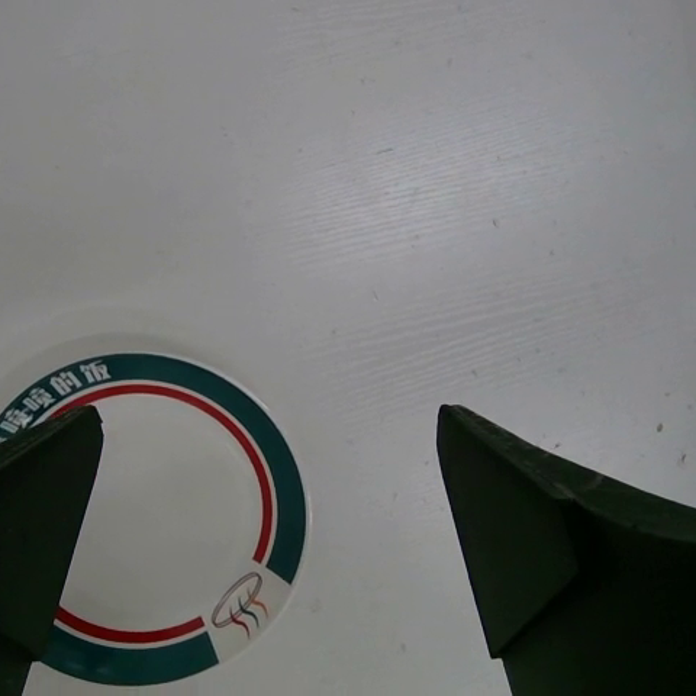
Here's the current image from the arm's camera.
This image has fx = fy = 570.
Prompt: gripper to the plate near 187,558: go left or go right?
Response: Left

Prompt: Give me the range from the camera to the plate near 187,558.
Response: Approximately 342 millimetres

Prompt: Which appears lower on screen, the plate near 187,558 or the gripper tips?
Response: The plate near 187,558

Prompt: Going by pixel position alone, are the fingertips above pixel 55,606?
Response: Yes

